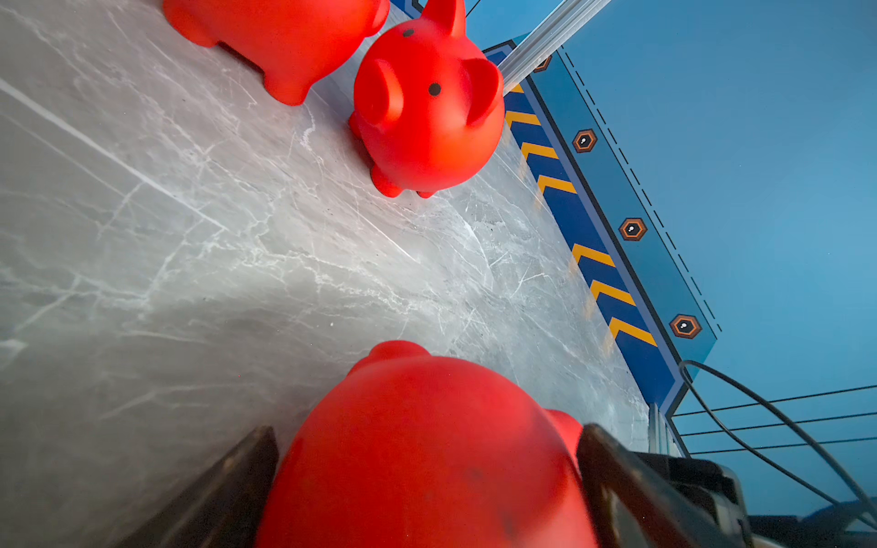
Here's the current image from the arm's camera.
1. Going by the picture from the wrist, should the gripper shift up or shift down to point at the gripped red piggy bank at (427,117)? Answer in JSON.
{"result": "up"}
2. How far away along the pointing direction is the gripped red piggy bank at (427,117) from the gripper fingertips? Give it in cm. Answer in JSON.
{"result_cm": 13.5}
